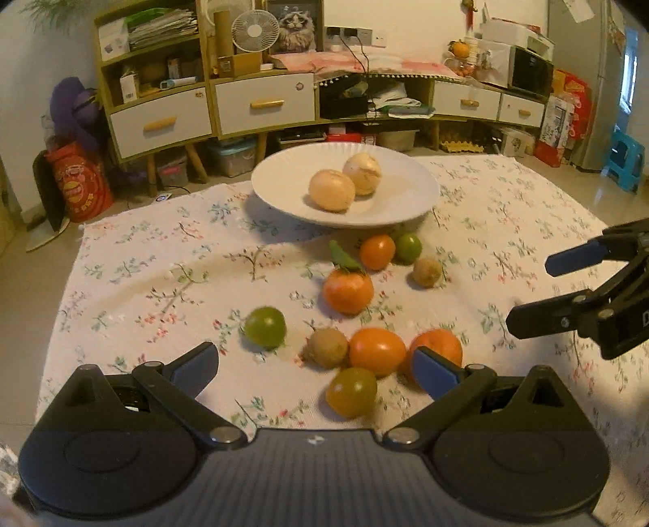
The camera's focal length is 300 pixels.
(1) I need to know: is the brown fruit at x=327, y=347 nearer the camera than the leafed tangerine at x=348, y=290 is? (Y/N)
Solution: Y
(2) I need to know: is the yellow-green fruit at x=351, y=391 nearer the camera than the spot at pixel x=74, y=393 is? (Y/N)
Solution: N
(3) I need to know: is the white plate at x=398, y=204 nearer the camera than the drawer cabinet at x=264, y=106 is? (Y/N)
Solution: Y
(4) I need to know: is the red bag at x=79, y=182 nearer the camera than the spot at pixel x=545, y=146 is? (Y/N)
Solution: Y
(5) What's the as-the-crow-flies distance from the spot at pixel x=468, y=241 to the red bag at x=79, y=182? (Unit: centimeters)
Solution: 130.1
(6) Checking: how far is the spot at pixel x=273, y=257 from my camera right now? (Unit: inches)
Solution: 10.7
